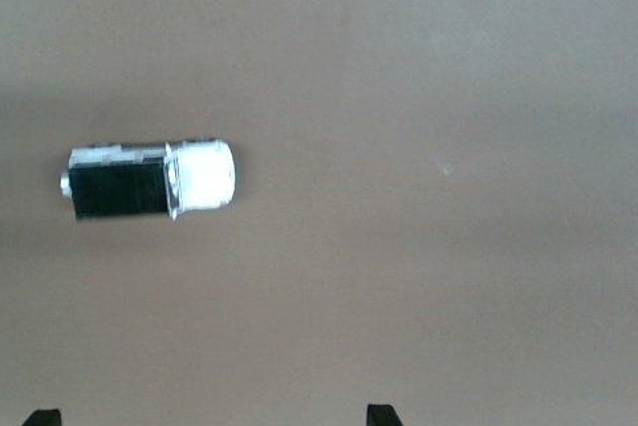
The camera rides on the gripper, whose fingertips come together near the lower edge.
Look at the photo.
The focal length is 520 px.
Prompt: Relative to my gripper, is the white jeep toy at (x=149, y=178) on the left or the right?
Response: Left.

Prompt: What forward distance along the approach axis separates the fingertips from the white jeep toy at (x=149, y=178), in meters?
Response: About 0.223 m.

